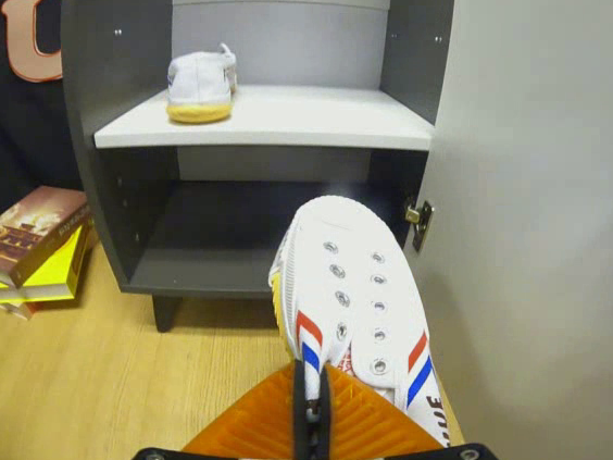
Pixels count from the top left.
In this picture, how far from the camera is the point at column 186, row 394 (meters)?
About 0.364 meters
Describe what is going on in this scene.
A gripper with orange fingers holds a white sneaker with red and blue stripes in front of an open dark grey cabinet. Another white shoe with a yellowish sole sits on the cabinet's white shelf. Some books are stacked to the left of the cabinet.
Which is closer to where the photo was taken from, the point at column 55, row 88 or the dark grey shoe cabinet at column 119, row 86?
The dark grey shoe cabinet at column 119, row 86
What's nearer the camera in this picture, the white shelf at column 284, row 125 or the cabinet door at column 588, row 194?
The cabinet door
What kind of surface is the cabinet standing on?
A light wood-grain surface.
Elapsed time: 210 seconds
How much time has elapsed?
210 seconds
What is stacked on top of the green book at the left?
The book under the brown one is yellow, not green; the brown book is on top.
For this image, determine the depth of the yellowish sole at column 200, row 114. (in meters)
About 0.281 meters
